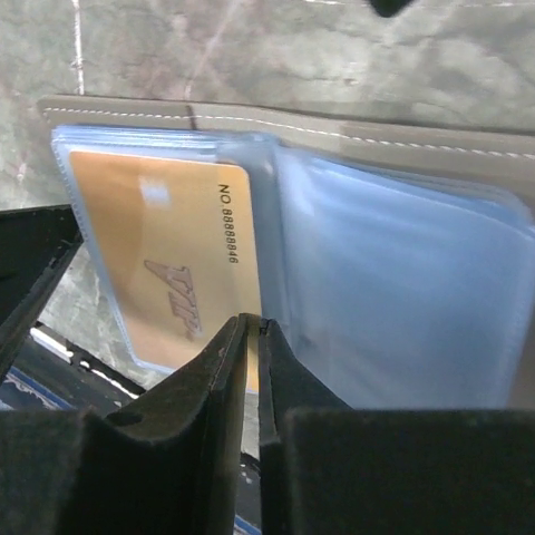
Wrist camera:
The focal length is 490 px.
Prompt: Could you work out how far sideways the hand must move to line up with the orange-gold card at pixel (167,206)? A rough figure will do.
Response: left: 2 centimeters

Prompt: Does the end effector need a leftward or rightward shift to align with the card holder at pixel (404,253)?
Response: right

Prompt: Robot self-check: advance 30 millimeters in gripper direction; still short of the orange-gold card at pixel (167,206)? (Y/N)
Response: N

